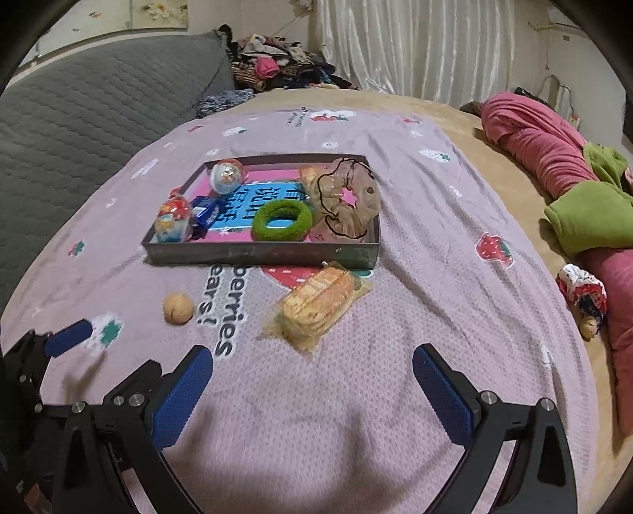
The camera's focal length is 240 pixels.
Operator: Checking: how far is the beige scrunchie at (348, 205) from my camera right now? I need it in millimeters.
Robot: 274
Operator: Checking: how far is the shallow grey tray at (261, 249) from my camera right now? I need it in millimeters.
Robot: 257
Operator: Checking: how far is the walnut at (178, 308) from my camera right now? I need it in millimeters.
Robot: 213
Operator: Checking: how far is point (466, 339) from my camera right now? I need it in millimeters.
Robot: 188
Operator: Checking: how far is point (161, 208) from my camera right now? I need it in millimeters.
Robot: 260
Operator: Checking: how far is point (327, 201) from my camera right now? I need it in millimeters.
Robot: 279
